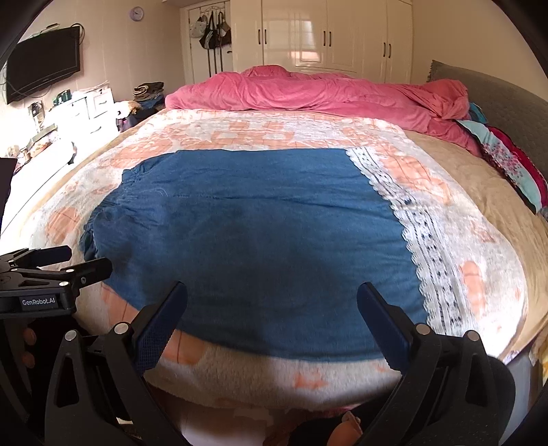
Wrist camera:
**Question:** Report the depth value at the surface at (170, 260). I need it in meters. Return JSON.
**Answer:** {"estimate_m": 0.203}

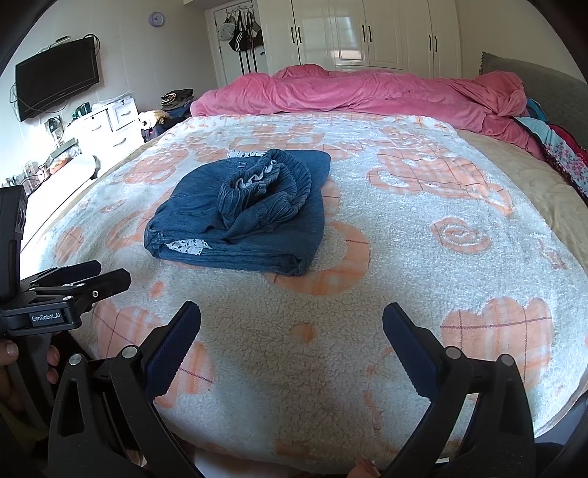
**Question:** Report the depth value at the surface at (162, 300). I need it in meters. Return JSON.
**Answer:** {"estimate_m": 0.180}

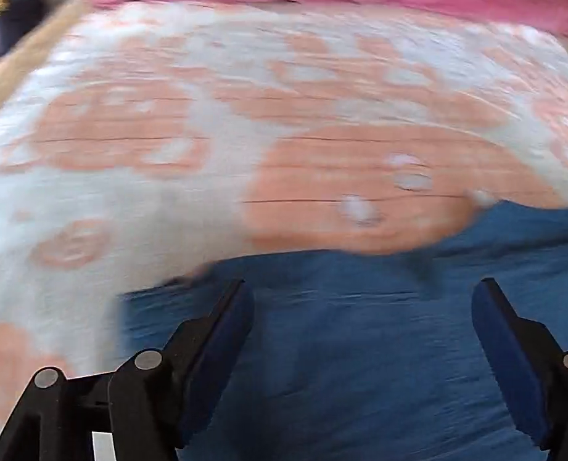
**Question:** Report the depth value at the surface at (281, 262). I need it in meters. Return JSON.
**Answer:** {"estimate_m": 0.235}

